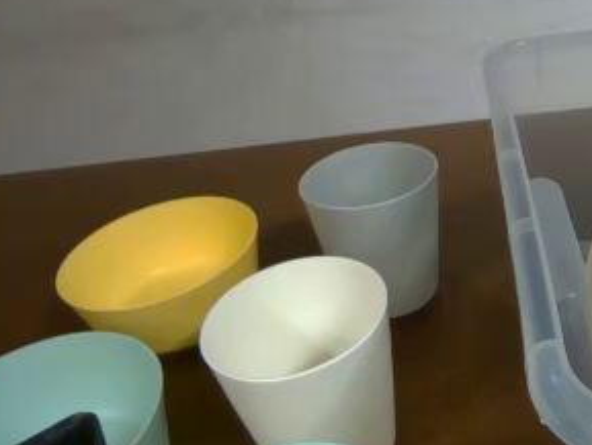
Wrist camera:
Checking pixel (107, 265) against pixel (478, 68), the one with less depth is pixel (107, 265).
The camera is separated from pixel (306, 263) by 307 millimeters.
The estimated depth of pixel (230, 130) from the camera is 659 millimeters.
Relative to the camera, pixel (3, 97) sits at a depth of 690 millimeters.
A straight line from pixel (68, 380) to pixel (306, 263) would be 146 millimeters long.
